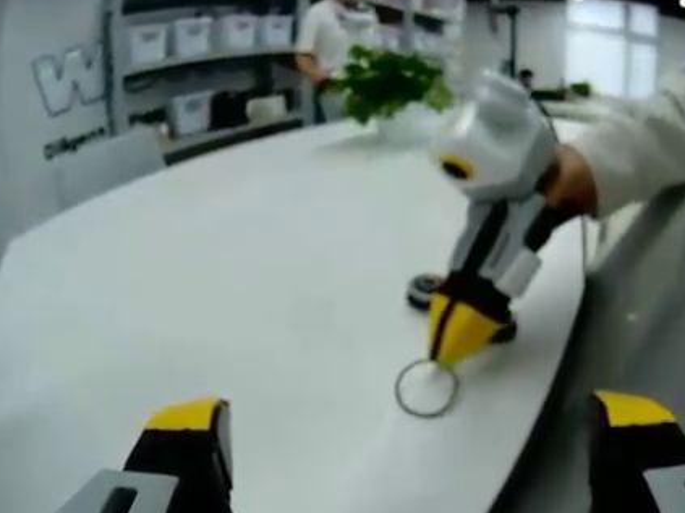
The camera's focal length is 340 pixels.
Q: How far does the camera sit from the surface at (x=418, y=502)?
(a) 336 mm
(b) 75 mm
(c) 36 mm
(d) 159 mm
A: (d)
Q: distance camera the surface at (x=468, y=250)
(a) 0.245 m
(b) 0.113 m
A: (a)
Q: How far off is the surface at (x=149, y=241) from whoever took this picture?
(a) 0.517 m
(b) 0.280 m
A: (a)
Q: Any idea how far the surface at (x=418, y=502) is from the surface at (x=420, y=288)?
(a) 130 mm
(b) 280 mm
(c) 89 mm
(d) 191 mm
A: (d)
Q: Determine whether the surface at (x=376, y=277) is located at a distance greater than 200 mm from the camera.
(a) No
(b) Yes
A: (b)
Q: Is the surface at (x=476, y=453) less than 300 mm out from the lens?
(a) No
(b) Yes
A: (b)
